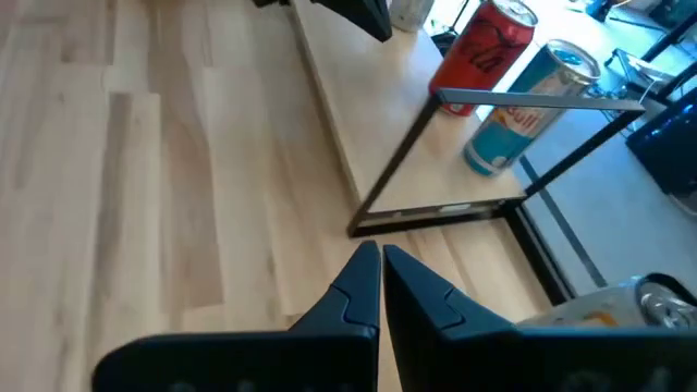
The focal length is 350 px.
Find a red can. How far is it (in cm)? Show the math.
Location: (492, 43)
Edge pixels: (460, 36), (507, 68)
Apparent span = √((507 − 460)² + (68 − 36)²) = 57 px
Actual span ≈ 5.8 cm
Distance from the camera = focal length × actual span ÷ apparent span = 350 × 5.8 ÷ 57 = 35.6 cm
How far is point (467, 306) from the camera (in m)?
0.066
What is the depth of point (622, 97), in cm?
271.9
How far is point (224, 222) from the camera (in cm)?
30.8
